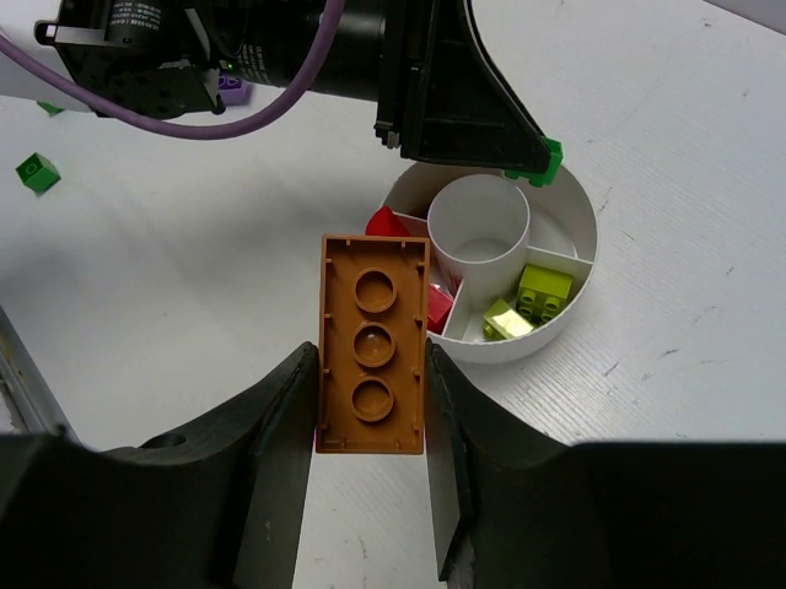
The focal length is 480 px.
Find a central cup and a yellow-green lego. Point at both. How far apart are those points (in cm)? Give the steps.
Central cup: at (479, 215), depth ~ 33.9 cm
Yellow-green lego: at (544, 288), depth ~ 31.4 cm
Difference in the image plane ~ 6.5 cm
Depth difference = 33.9 - 31.4 = 2.5 cm
Straight-line distance = sqrt(difference in the image plane**2 + depth difference**2) = sqrt(6.5**2 + 2.5**2) = 7.0 cm
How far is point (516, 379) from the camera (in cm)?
37.3
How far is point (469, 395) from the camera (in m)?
0.10
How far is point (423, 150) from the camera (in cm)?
27.3
